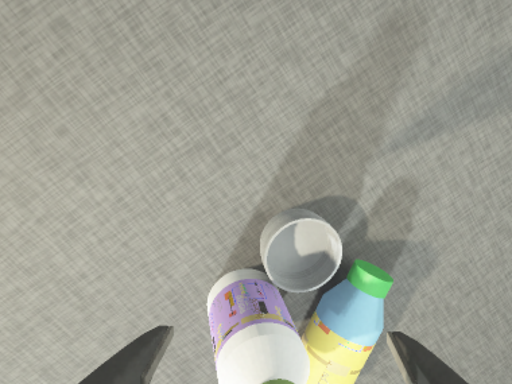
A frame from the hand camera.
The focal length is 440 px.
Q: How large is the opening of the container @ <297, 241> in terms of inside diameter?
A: ~5.1 cm.
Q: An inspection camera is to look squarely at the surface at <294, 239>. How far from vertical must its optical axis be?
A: ~0°.
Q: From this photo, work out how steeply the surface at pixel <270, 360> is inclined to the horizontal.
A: ~59°.
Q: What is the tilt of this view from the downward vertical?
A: ~20°.
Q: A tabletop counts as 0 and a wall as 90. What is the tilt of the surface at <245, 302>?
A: ~90°.
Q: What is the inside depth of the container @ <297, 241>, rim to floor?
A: ~2.3 cm.
